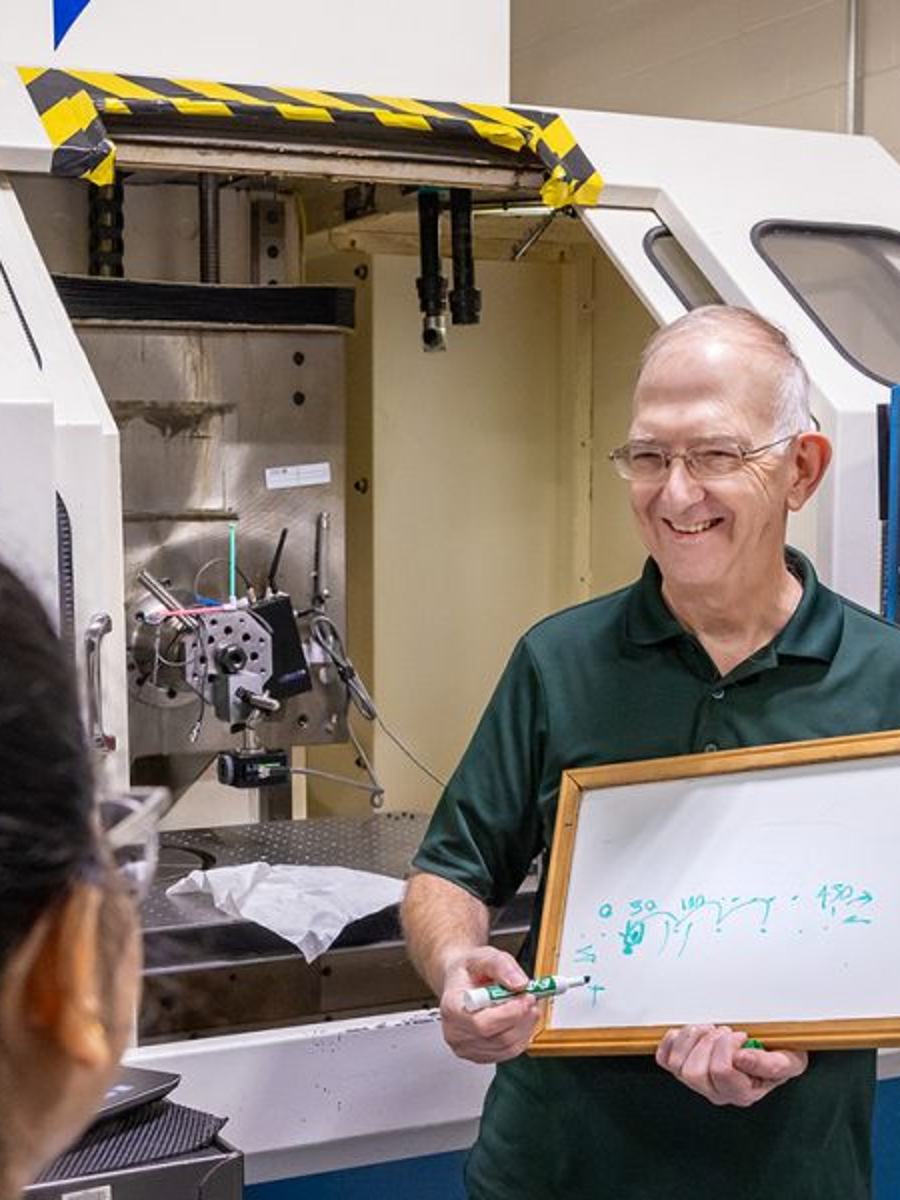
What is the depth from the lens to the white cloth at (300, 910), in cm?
177.0
